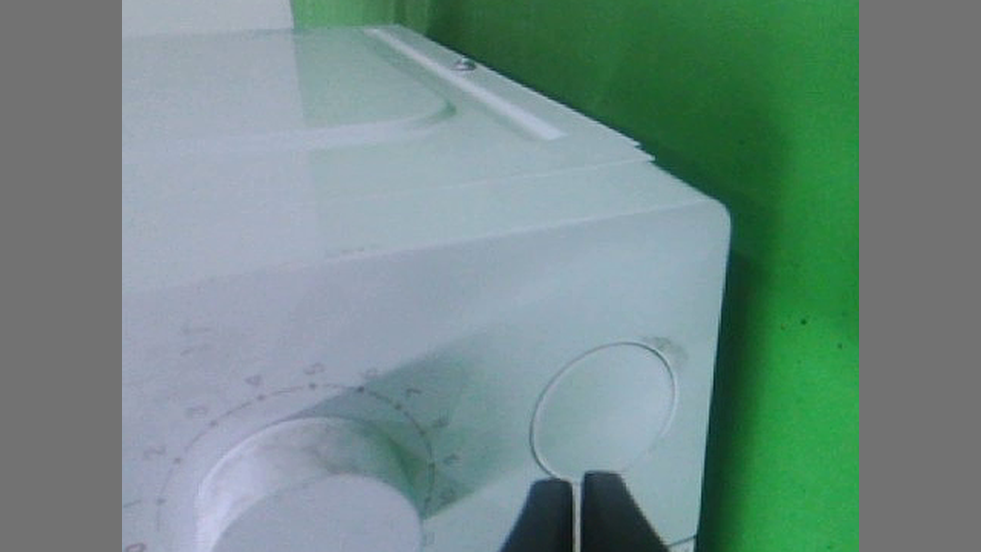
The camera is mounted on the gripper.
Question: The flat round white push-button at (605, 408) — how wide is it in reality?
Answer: about 33 millimetres

